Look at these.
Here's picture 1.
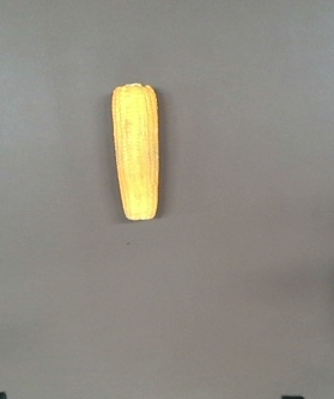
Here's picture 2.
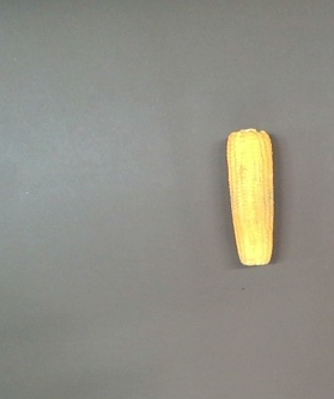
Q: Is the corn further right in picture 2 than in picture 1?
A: yes
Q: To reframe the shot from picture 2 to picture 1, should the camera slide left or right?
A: right
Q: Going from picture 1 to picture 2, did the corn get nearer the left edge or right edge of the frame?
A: right edge
